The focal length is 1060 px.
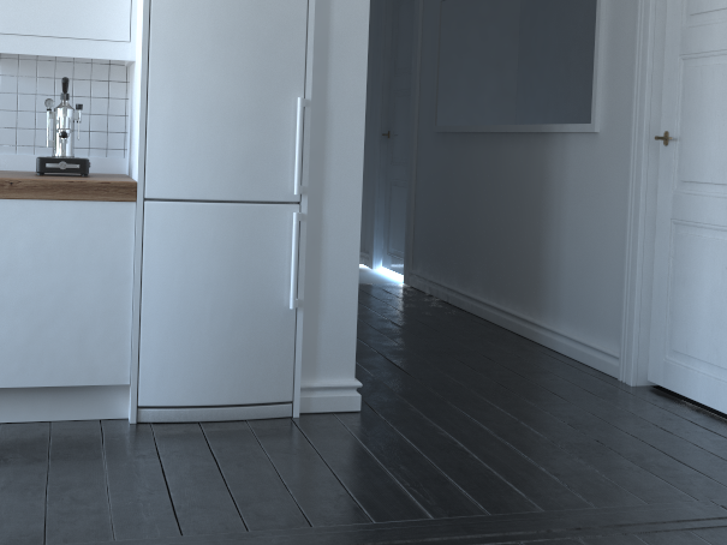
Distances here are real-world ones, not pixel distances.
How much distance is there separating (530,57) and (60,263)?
10.2ft

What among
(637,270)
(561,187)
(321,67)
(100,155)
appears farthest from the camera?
(561,187)

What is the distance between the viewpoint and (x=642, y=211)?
4727 millimetres

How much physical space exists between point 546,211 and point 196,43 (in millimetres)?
2564

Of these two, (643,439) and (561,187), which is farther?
(561,187)

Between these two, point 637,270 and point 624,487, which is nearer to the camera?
point 624,487

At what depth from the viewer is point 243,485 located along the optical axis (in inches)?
129

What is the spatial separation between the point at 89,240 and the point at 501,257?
309cm

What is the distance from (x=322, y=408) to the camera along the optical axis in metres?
4.15

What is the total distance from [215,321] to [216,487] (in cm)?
83

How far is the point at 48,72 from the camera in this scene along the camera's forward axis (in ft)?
14.2

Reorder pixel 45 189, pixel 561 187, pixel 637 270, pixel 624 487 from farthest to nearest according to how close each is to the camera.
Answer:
pixel 561 187, pixel 637 270, pixel 45 189, pixel 624 487

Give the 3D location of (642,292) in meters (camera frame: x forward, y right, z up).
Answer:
(4.78, 1.26, -0.09)

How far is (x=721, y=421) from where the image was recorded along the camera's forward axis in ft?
13.9

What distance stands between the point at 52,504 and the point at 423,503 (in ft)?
3.47

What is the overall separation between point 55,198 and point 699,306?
8.59ft

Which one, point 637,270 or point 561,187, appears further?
point 561,187

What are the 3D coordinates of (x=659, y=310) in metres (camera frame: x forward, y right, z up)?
(4.73, 1.32, -0.17)

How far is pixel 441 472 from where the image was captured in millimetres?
3479

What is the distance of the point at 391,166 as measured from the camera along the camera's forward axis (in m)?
8.62

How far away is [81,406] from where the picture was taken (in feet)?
12.9

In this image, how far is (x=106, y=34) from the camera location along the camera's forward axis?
401 cm

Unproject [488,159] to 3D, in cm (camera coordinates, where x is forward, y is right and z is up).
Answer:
(649, 77, 70)
